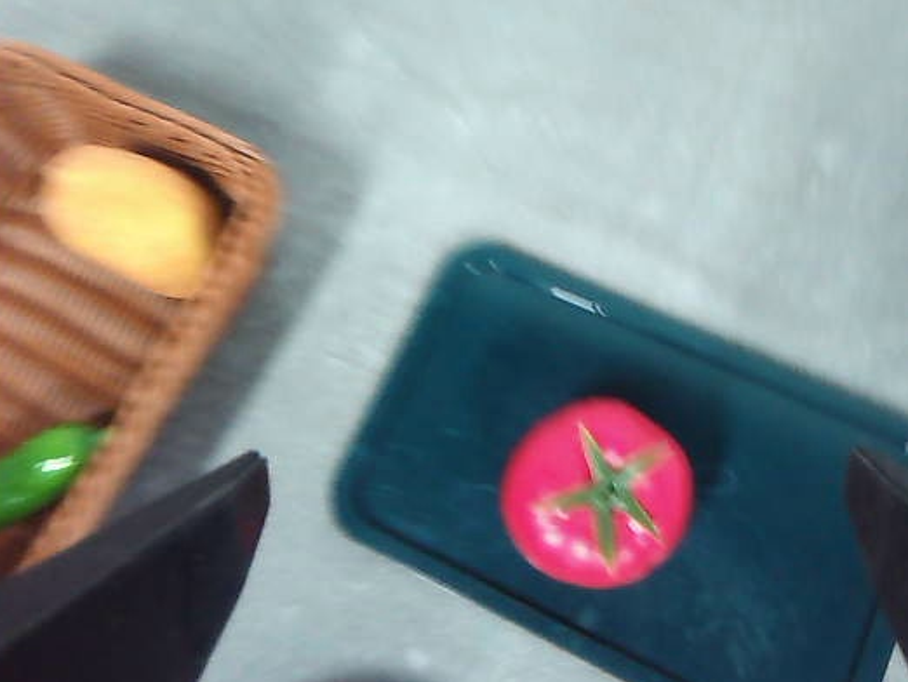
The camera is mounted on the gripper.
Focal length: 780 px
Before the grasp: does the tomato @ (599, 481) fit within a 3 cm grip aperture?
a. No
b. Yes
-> a.
